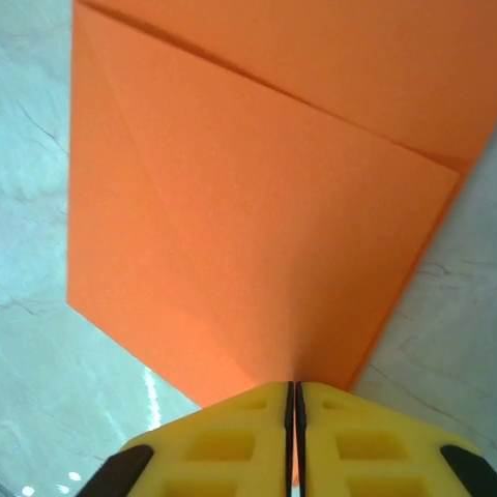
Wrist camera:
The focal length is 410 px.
How far is the orange paper located at (274, 154) from the end effector fingertips? Reply in plain English.
Answer:
Distance from the fingertips to the orange paper located at (274, 154): 56 millimetres.
